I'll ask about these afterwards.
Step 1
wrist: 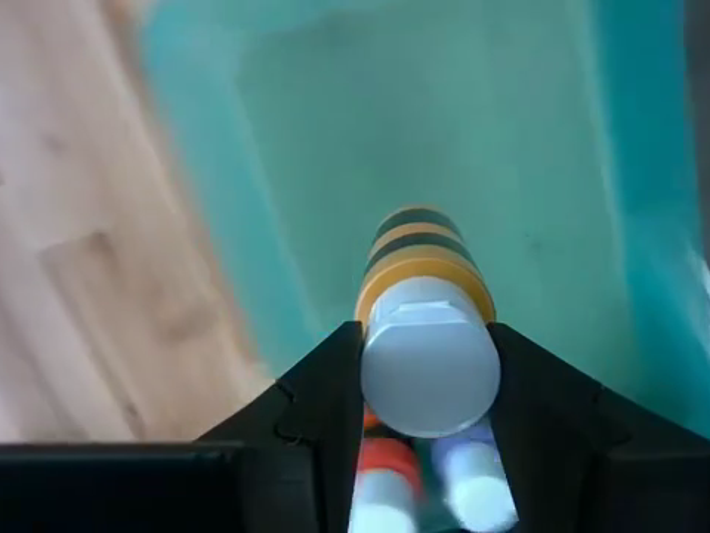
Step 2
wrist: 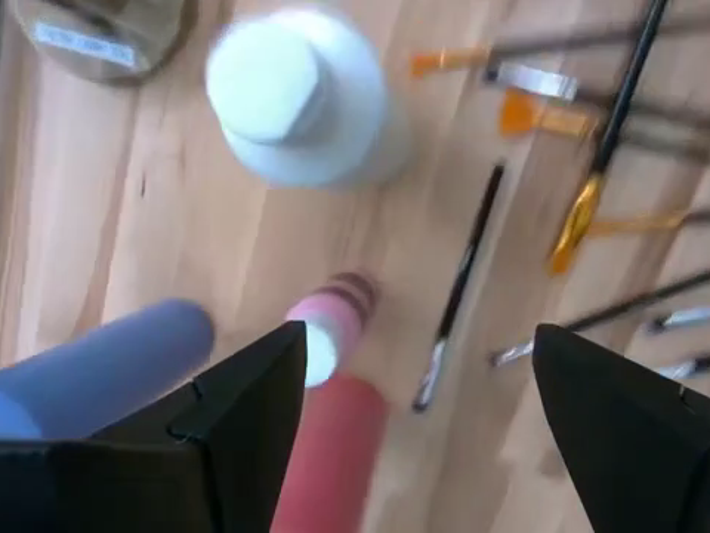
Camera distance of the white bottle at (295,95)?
Roughly 10.9 cm
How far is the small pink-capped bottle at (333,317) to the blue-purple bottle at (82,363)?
Roughly 11.1 cm
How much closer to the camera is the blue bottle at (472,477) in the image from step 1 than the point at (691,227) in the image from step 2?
6.2 cm
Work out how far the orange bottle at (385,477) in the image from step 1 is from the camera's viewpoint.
Roughly 19.9 cm
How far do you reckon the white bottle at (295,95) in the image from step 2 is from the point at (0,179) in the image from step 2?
Roughly 29.7 cm
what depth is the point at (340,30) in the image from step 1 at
Roughly 23.0 cm
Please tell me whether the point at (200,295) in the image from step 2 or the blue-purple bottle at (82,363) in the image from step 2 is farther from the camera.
The point at (200,295) in the image from step 2
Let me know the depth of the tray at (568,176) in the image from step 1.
Roughly 24.1 cm
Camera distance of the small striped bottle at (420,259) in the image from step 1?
Roughly 11.1 cm
